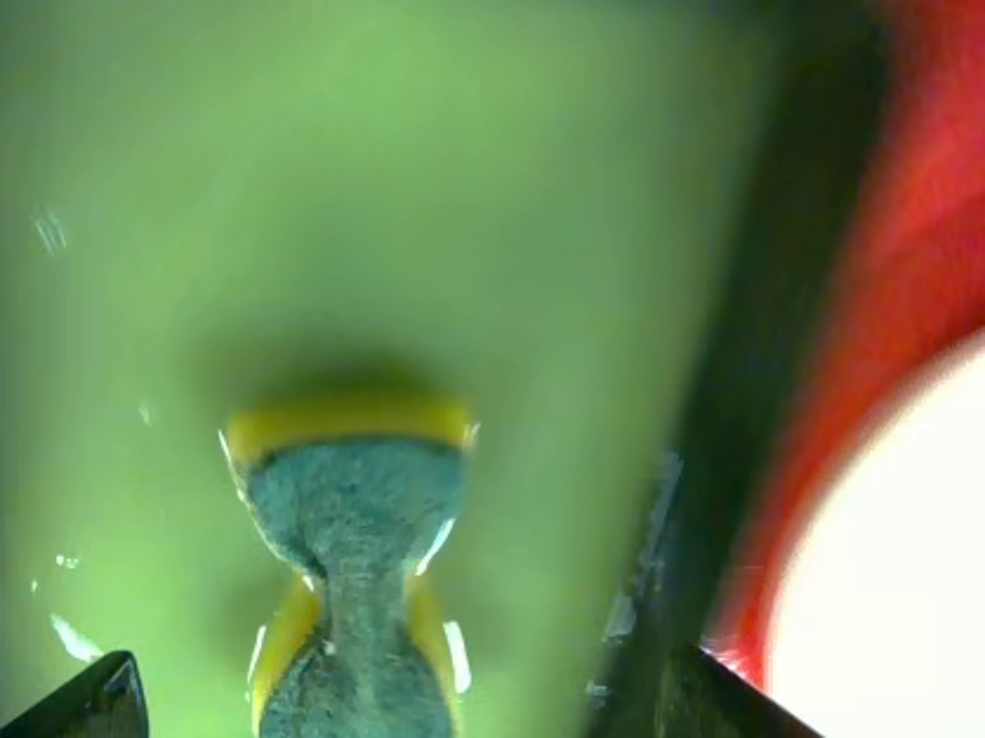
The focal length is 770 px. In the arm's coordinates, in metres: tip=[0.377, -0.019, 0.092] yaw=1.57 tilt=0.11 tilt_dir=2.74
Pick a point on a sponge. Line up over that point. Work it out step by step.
Sponge: pixel (349, 463)
Going straight down, the gripper lands at: (389, 472)
Offset right in the image ≈ -0.008 m
Offset up in the image ≈ 0.002 m
Image right, in the arm's axes = (cos(yaw), sin(yaw)) = (cos(1.57), sin(1.57)) = (0.001, 1.000)
Image up, in the arm's axes = (-sin(yaw), cos(yaw)) = (-1.000, 0.001)
Move = offset right × image right + offset up × image up = -0.008 × (0.001, 1.000) + 0.002 × (-1.000, 0.001) = (-0.002, -0.008) m
Goal = tip + move = (0.377, -0.019) + (-0.002, -0.008) = (0.375, -0.027) m
Length of the move = √((-0.002)² + (-0.008)²) = 0.008 m
Lined up to begin with (within 0.02 m)? 0.008 < 0.02, so yes
